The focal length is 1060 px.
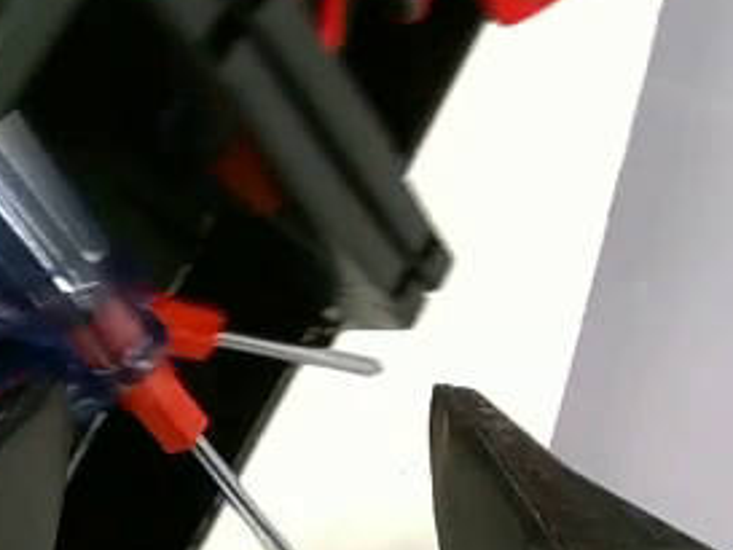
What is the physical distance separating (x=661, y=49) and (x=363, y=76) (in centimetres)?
38.4

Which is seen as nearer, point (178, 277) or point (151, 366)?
point (151, 366)

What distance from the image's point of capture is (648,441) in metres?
0.682

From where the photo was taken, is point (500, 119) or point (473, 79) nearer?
point (473, 79)

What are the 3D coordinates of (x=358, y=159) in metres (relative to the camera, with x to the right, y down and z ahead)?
(-0.002, -0.021, 0.194)

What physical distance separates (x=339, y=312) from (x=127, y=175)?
0.202ft

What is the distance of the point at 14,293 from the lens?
0.617 feet

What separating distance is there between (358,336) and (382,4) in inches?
6.19

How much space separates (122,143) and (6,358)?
0.049 m

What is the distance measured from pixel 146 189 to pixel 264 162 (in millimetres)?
70

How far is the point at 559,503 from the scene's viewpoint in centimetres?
10.0

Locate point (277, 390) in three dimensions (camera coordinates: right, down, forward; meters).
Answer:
(-0.023, 0.030, 0.271)

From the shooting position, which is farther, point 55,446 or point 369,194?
point 369,194

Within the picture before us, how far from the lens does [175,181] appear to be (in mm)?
224

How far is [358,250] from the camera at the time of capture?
209 mm

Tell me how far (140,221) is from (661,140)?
1.480 ft

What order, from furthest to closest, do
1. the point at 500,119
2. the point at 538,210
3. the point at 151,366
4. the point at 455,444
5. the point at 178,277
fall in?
the point at 538,210 > the point at 500,119 > the point at 178,277 > the point at 151,366 > the point at 455,444

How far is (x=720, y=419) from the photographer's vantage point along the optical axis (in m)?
0.655

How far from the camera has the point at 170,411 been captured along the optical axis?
0.204 m

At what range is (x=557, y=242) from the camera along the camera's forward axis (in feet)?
1.770

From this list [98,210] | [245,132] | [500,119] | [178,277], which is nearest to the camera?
[245,132]

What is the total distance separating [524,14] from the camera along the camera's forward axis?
0.892 feet

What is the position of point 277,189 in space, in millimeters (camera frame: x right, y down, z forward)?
(-16, -15, 187)
